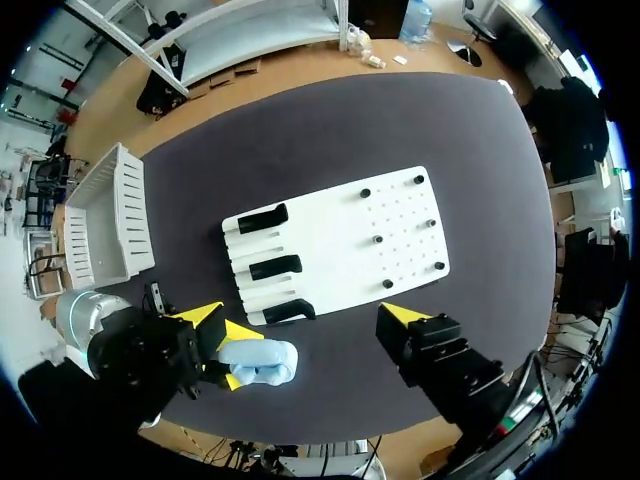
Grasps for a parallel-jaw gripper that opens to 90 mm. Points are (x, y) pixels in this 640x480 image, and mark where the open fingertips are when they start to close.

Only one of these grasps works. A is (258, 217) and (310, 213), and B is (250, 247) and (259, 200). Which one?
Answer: B

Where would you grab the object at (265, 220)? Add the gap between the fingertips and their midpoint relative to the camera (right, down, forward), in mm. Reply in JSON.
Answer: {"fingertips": [[262, 205], [270, 236]], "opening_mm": 42, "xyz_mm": [-52, -16, 268]}

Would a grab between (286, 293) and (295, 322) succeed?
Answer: Yes

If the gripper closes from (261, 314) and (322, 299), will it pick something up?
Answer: Yes

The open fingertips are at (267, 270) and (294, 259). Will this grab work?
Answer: No

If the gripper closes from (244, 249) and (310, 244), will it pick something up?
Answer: No

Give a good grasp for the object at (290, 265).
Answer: [[274, 249], [283, 281]]

